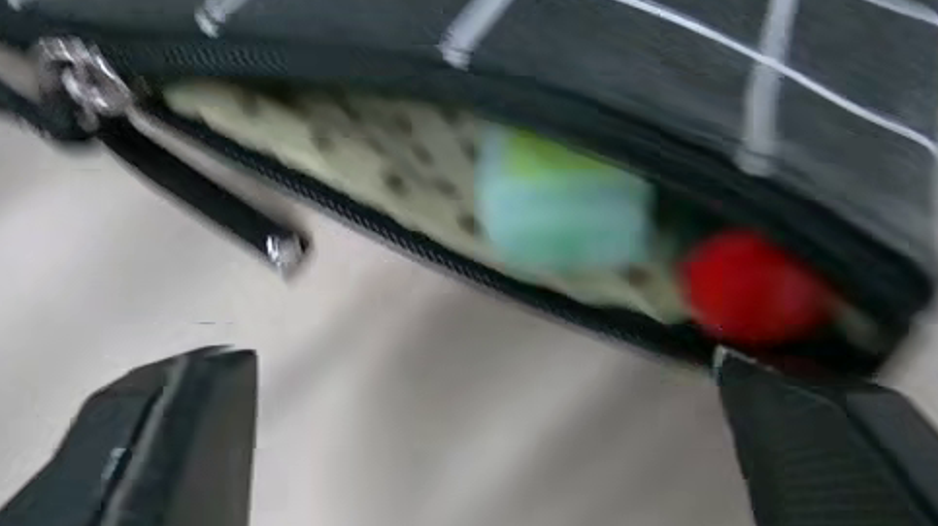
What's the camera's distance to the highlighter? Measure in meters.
0.105 meters
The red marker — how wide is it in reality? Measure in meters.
0.013 meters
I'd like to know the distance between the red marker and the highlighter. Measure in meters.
0.027 meters
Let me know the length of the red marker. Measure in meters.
0.018 meters
